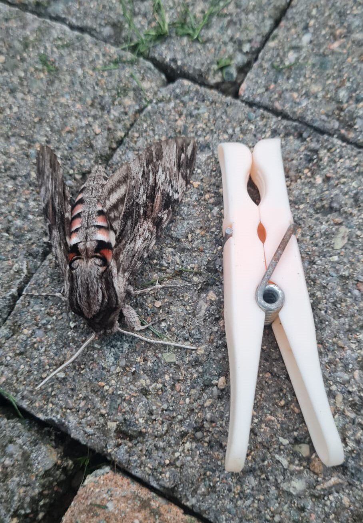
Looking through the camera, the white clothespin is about 4.3 inches away.
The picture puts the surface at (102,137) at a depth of 5.6 inches.
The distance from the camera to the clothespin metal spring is 4.3 inches.
